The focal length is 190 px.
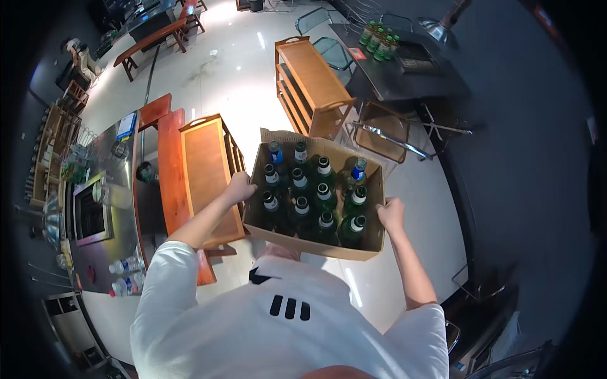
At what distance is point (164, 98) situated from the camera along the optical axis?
3.645 feet

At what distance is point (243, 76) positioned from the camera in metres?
1.646

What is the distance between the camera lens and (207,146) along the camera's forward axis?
90.7 cm

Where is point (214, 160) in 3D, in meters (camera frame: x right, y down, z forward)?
(-0.491, -0.152, 0.935)

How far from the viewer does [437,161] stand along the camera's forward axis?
5.588 ft

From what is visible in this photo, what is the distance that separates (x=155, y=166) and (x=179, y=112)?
19.15 inches

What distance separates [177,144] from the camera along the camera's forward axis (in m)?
1.043

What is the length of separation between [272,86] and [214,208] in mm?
1631

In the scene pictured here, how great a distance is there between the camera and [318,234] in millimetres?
642

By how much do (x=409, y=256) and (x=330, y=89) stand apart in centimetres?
94.8

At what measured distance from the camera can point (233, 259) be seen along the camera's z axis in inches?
53.36

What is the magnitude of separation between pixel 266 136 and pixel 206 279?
2.932 ft

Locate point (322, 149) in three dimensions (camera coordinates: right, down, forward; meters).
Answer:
(0.040, -0.111, 0.531)

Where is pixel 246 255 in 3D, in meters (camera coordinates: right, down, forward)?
(-0.464, 0.512, 1.375)

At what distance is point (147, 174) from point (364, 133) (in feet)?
6.317

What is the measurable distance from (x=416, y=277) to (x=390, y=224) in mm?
139

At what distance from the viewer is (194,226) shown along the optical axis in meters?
0.343

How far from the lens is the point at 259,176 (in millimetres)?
547
